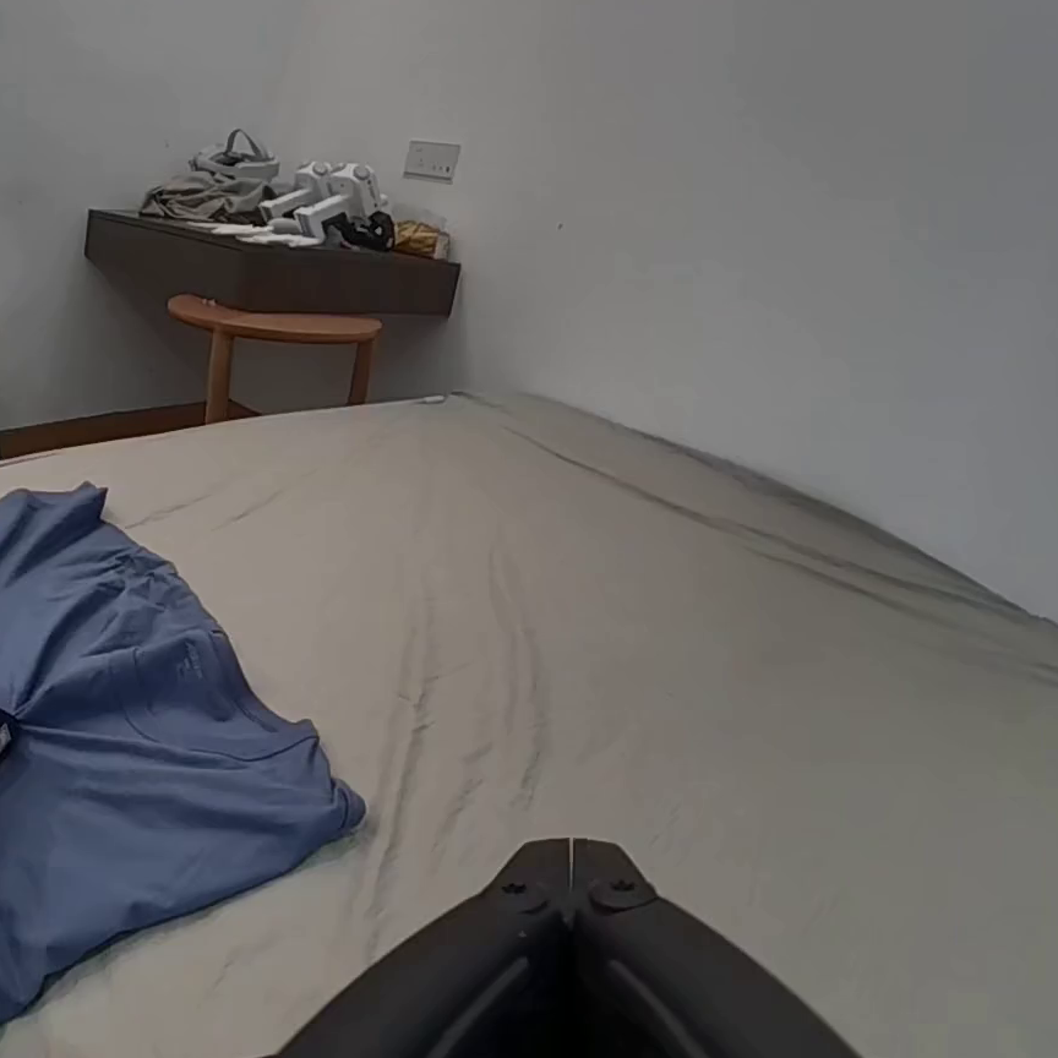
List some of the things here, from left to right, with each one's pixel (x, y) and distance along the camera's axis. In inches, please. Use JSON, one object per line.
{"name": "wooden stool", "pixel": [223, 325], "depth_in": 42.7}
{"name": "white wall socket", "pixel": [425, 159], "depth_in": 62.3}

